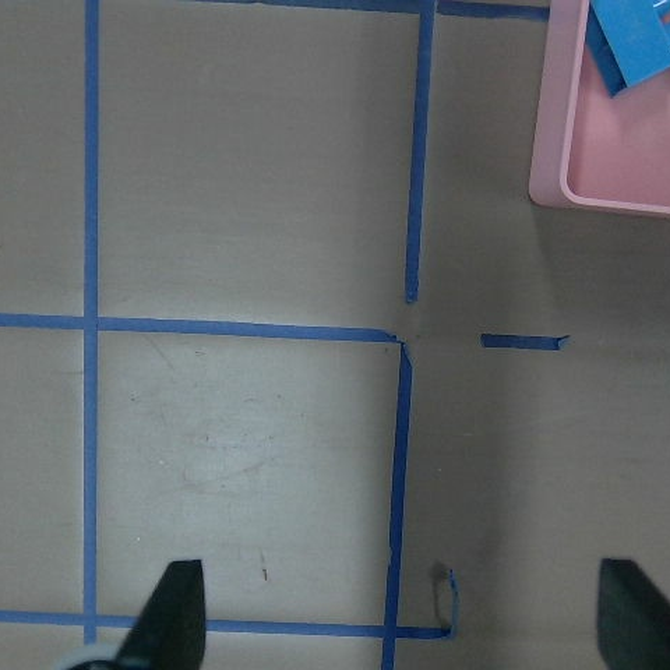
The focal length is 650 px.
Measured along the approach axis, the fingertips are short of the block at <633, 45> by 303 millimeters.
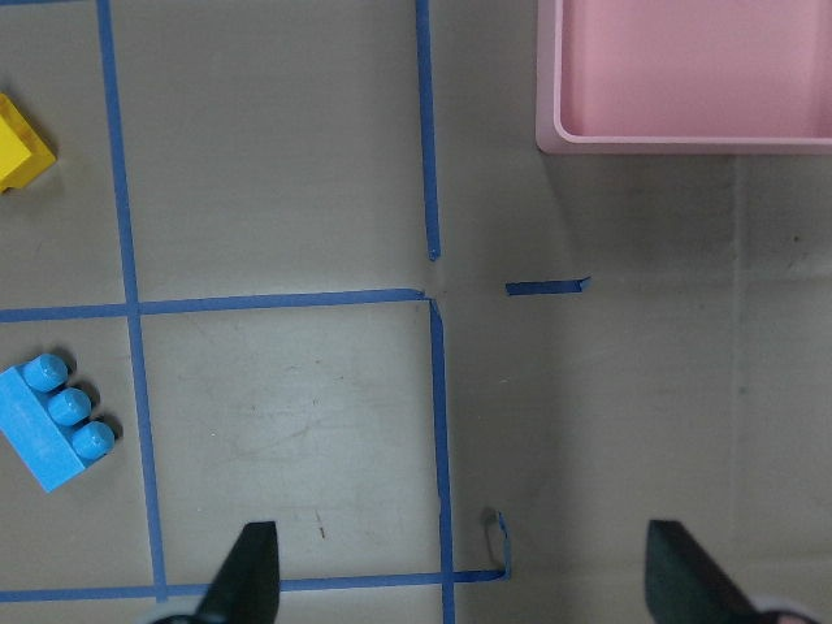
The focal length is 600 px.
Measured along the approach axis, the fingertips are short of the block at <42, 416> by 290 millimeters.
